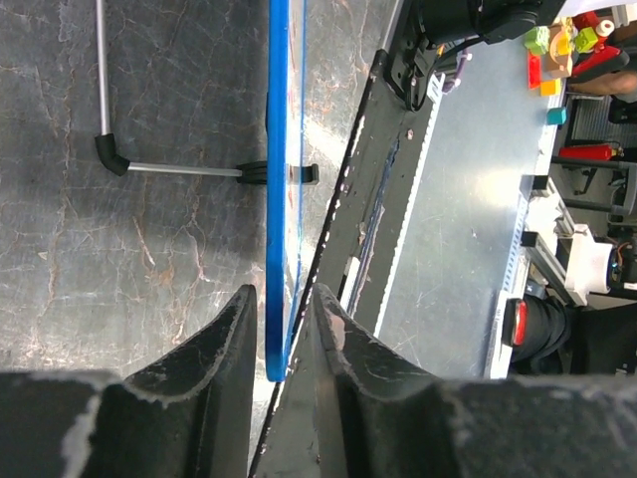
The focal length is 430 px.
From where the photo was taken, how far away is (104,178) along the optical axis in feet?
0.81

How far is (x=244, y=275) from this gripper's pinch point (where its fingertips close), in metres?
0.19

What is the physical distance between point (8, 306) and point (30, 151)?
0.270 ft

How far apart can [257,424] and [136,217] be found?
20.1cm

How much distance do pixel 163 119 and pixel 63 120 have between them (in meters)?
0.06

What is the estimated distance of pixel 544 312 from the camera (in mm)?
1030

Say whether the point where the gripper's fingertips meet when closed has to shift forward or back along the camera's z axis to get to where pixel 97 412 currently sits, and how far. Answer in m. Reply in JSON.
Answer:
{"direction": "back", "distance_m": 0.118}

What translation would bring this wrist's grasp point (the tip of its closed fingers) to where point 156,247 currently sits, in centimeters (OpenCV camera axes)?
(-9.3, -1.4, 12.5)

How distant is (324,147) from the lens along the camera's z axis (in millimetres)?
389

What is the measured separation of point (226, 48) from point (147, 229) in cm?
14.1

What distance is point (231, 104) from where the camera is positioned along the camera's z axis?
0.31 metres

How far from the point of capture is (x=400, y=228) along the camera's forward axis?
1.618ft

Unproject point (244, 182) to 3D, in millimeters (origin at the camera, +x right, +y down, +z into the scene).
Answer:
(-56, -42, 321)

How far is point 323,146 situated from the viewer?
389mm

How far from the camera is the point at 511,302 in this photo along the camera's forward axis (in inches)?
29.47

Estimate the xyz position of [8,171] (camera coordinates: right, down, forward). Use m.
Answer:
(-0.160, -0.035, 0.209)

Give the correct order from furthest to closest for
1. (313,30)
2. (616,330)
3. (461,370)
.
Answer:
(616,330), (461,370), (313,30)

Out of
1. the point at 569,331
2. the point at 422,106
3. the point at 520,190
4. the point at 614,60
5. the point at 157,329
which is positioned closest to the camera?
the point at 157,329

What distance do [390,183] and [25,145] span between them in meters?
0.35

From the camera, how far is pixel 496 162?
69.0 cm

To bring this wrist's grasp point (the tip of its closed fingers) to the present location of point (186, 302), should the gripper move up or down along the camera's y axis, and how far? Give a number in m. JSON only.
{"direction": "down", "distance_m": 0.025}

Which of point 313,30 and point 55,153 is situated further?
point 313,30

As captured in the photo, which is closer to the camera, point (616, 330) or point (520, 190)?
point (520, 190)

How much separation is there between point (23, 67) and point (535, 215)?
82.1cm

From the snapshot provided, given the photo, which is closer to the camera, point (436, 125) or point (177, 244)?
point (177, 244)

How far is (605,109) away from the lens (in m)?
3.23

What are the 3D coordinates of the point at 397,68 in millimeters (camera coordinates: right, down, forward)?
(81, -177, 453)
